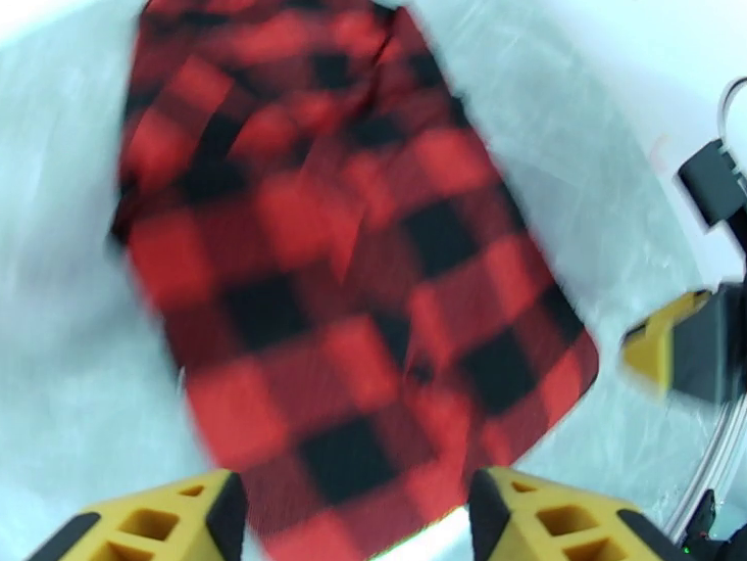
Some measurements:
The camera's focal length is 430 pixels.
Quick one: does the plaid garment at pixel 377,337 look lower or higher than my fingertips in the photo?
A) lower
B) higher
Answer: B
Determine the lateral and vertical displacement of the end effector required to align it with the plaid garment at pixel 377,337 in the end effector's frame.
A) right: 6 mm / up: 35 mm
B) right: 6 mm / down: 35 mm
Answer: B
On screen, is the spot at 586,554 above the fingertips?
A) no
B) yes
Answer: A
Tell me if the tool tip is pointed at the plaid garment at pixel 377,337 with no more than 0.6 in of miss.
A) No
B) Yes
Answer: A
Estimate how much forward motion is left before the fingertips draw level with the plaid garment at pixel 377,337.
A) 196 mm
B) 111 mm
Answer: B
